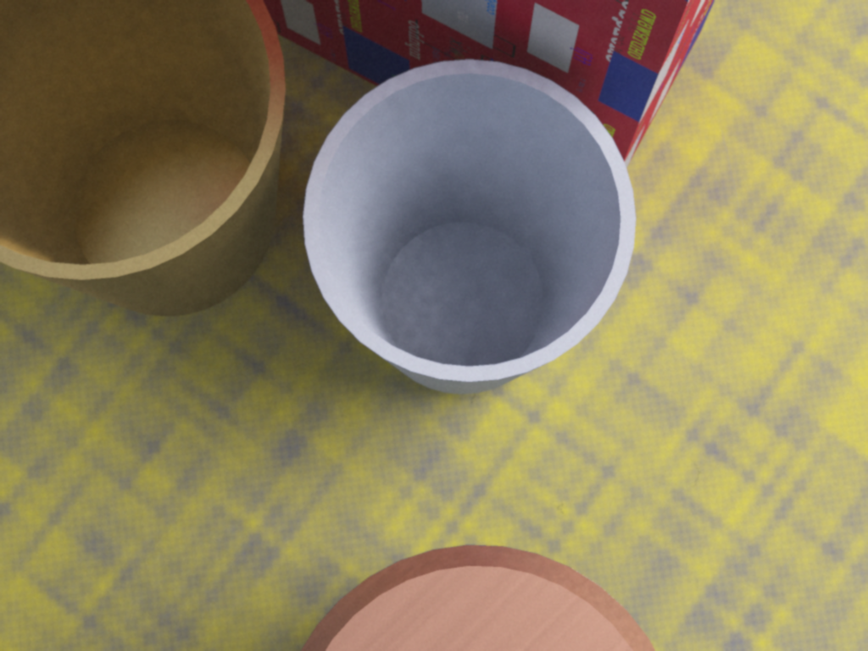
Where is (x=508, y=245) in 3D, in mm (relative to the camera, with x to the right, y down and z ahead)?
(19, -21, 403)

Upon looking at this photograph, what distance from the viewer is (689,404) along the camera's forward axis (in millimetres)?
399

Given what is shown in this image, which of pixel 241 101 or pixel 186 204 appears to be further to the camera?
pixel 186 204

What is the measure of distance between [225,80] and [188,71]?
1.3 cm

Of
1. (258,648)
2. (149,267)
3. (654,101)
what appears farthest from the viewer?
(258,648)

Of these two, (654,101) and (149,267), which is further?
(654,101)

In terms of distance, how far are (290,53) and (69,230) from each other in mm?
76

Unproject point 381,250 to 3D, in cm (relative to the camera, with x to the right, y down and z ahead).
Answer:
(-1.3, -1.9, 38.7)

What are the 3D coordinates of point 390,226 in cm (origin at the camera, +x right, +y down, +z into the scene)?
(-1.1, -2.4, 38.3)

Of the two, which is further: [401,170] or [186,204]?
[186,204]

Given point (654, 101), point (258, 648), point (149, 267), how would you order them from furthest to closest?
1. point (258, 648)
2. point (654, 101)
3. point (149, 267)

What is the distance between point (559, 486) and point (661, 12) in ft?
0.488

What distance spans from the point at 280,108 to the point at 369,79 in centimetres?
10.2

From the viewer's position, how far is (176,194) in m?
0.405

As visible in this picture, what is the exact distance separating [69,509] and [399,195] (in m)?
0.117

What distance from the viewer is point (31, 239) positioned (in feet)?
1.175

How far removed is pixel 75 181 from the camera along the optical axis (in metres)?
0.404

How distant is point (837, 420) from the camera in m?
0.398

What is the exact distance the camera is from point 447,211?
0.396 m

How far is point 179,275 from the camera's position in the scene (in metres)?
0.331

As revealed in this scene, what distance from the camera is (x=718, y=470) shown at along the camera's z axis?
0.396 metres

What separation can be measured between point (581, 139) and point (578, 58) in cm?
1.7

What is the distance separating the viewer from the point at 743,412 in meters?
0.398
